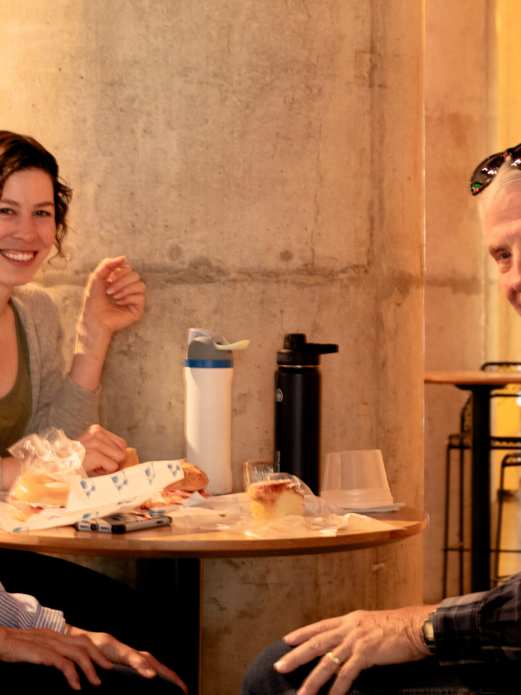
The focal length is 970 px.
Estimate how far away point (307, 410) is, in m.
2.371
